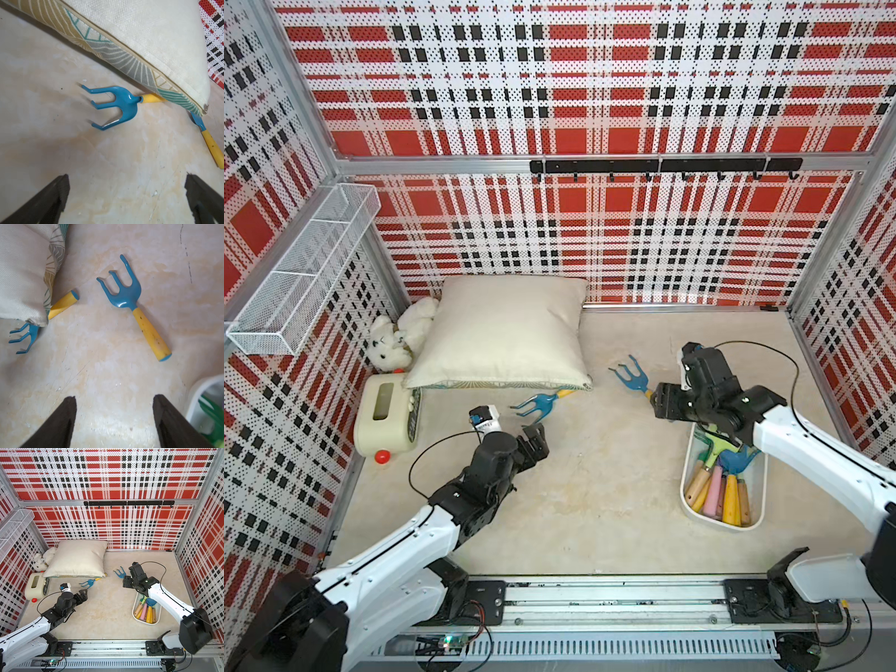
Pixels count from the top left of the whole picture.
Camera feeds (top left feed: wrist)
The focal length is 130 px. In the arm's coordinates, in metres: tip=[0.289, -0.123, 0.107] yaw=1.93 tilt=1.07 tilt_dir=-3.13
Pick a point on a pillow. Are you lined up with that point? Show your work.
Pillow: at (158, 38)
Going straight down, the gripper lands at: (87, 183)
Gap right in the image ≈ 0.030 m
Gap up in the image ≈ 0.147 m
Image right, in the arm's axes = (cos(yaw), sin(yaw)) = (cos(1.93), sin(1.93)) = (-0.352, 0.936)
Image up, in the arm's axes = (-sin(yaw), cos(yaw)) = (-0.936, -0.352)
Move = gap right × image right + gap up × image up = 0.030 × (-0.352, 0.936) + 0.147 × (-0.936, -0.352) = (-0.148, -0.024) m
New position = tip + move = (0.289, -0.123) + (-0.148, -0.024) = (0.141, -0.147) m
Distance to move = √((-0.148)² + (-0.024)²) = 0.150 m
Lined up (within 0.02 m)? 0.150 ≥ 0.02, so no
